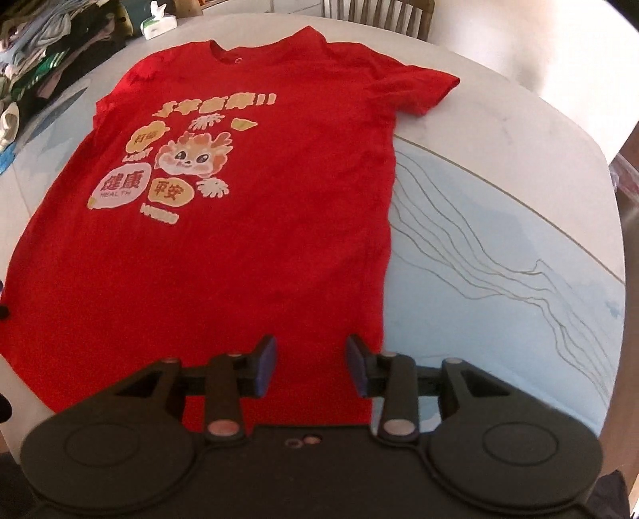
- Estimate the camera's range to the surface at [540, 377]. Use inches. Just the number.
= 6.0
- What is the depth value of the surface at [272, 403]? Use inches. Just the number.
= 5.4
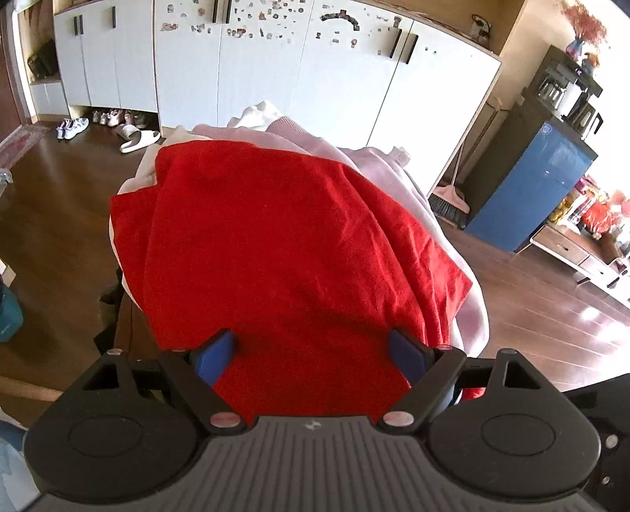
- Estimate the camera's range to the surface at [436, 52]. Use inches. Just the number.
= 33.6
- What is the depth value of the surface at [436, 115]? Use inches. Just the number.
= 41.1
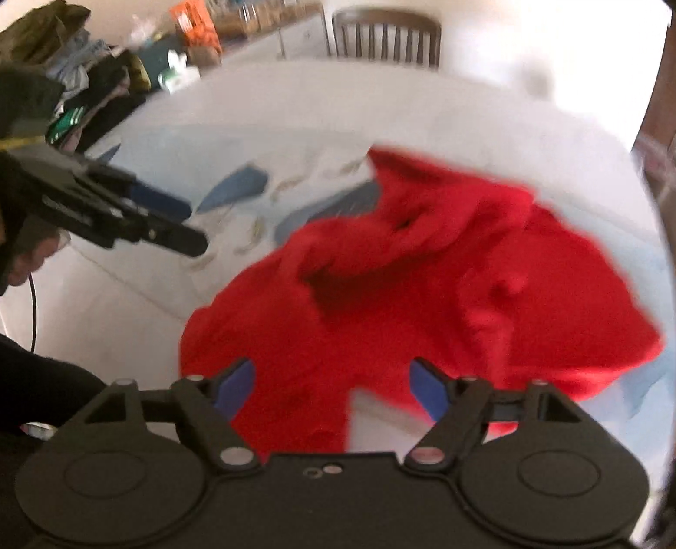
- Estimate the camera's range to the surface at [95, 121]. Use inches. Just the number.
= 20.4
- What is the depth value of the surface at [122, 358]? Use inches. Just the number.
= 9.4
